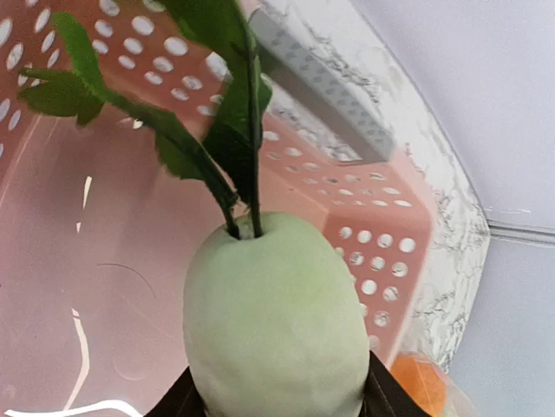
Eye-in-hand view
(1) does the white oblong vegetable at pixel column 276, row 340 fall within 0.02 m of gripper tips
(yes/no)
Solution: No.
